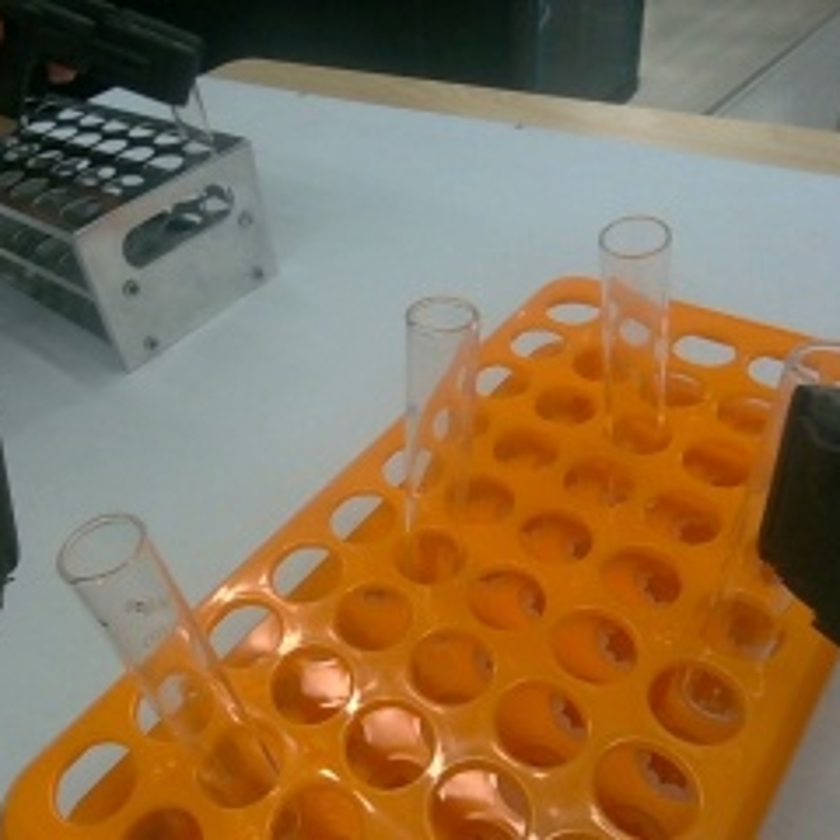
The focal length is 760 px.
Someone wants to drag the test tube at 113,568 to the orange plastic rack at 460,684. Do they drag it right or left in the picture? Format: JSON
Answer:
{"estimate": "right"}
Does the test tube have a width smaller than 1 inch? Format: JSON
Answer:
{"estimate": true}
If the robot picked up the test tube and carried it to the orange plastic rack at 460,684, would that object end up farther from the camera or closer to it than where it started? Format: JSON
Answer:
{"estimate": "farther"}
